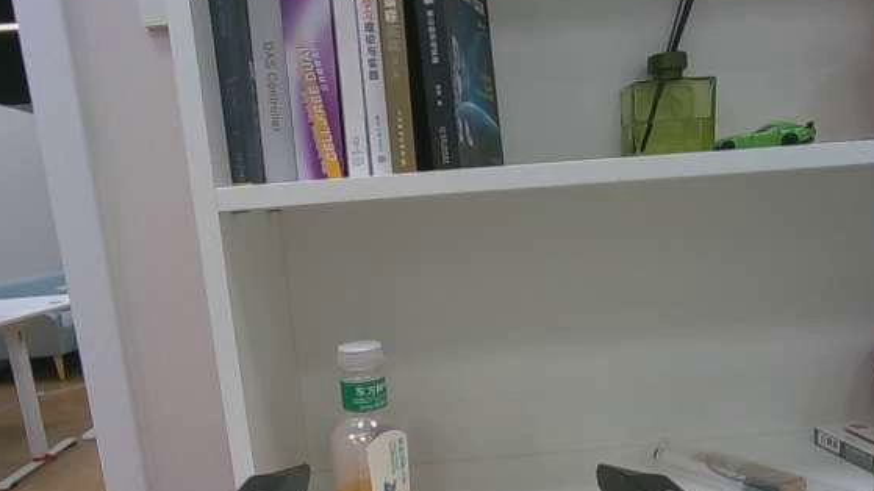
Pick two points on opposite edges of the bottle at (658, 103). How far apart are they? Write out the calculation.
True span: about 9.7 cm
Opposite edges: (623, 103), (715, 103)
Span in the image = 715 - 623 = 92 px
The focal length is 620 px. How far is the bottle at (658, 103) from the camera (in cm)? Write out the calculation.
Distance = focal length * true span / span in the image = 620 * 9.7 / 92 = 65.4 cm
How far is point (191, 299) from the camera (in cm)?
73.1
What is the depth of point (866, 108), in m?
0.701
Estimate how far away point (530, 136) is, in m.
0.696
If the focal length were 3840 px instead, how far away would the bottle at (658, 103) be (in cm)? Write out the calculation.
Distance = focal length * true span / span in the image = 3840 * 9.7 / 92 = 404.9 cm
